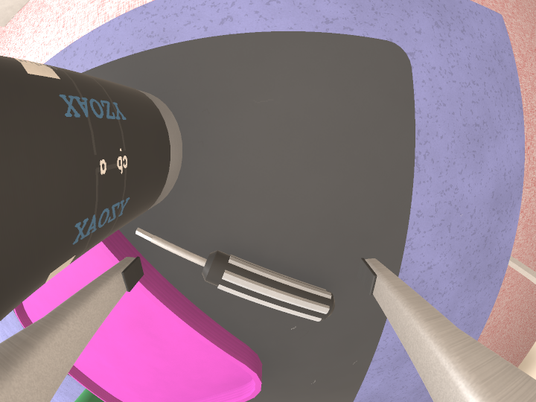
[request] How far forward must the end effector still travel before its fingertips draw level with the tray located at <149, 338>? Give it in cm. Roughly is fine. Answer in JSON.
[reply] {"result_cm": 2}
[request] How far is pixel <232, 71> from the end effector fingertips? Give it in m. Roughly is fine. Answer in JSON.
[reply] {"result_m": 0.09}
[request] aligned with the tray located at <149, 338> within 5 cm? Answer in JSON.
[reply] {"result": false}
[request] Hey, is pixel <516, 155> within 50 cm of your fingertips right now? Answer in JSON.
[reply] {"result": true}
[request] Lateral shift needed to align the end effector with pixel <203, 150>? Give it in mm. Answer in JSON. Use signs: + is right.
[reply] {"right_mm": -21}
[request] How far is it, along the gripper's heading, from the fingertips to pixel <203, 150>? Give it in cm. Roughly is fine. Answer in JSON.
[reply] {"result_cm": 2}
